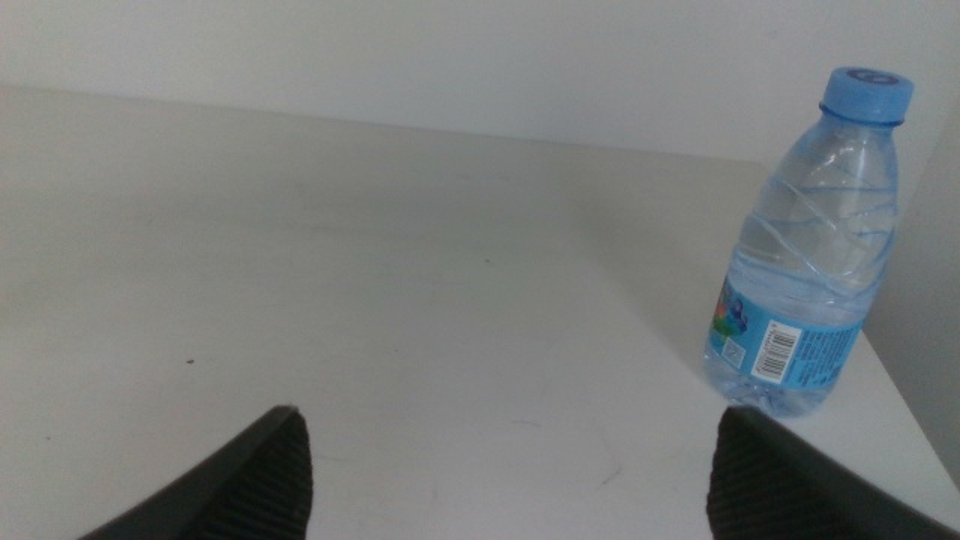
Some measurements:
**How far to the side of the end effector does the bottle located at (807, 261) lie (inches)? Tell me briefly.**
Close to 5.3 inches right.

**What's the remaining forward stroke to the bottle located at (807, 261) (inches)? Tell me briefly.**
7.1 inches from the fingertips.

**lateral/vertical alignment correction for the blue cap located at (867, 92)
(Unit: inches) Tell me briefly.**
The move is 5.7 inches right and 1.7 inches up.

**In order to align with the barcode located at (782, 336), should the arm translate left or right? Tell me briefly.**
Right for the barcode located at (782, 336).

**How far ahead of the fingertips, along the gripper's axis, is the barcode located at (782, 336) (inches)? Tell me briefly.**
Around 7.2 inches forward.

**Distance the end effector must still advance to draw level with the blue cap located at (867, 92) (inches)? Tell me briefly.**
Still 6.8 inches.

